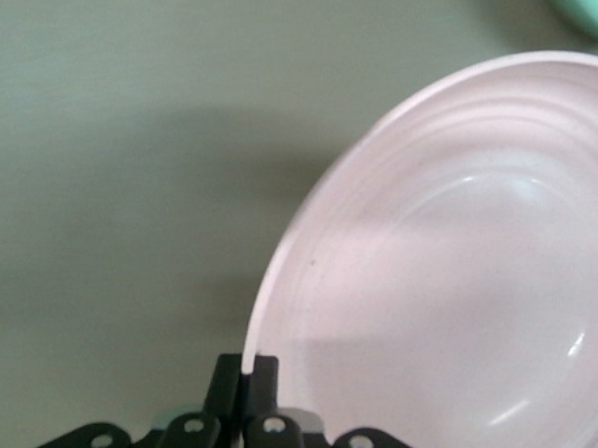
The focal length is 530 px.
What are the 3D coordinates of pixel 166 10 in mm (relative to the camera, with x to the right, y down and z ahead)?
(-78, -125, 299)

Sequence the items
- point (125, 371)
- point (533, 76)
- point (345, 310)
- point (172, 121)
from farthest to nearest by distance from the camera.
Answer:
point (125, 371)
point (172, 121)
point (345, 310)
point (533, 76)

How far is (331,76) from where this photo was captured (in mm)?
320

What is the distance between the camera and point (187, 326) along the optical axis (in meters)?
0.337

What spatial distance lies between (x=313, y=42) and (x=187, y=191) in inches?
4.67

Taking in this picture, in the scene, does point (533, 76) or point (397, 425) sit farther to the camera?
point (397, 425)

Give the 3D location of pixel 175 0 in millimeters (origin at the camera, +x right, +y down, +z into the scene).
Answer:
(-72, -131, 299)

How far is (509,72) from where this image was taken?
6.65 inches

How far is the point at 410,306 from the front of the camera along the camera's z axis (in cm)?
20.3

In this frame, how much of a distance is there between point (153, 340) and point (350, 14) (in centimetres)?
23.8

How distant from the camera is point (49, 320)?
0.324 m

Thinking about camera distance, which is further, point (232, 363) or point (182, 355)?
point (182, 355)

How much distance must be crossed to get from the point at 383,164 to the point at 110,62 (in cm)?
19.5

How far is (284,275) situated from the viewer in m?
0.179

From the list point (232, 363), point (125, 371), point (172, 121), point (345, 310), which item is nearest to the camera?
point (232, 363)

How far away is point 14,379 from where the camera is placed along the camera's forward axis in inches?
12.91

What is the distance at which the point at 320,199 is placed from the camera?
0.173m

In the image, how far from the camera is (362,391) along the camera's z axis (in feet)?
0.666

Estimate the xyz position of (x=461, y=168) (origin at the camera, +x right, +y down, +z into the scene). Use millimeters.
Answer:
(61, -21, 199)

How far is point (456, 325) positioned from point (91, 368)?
0.778 feet

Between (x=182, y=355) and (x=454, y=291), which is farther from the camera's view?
(x=182, y=355)

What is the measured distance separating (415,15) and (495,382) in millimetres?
219

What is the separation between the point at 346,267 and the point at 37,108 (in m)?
0.216
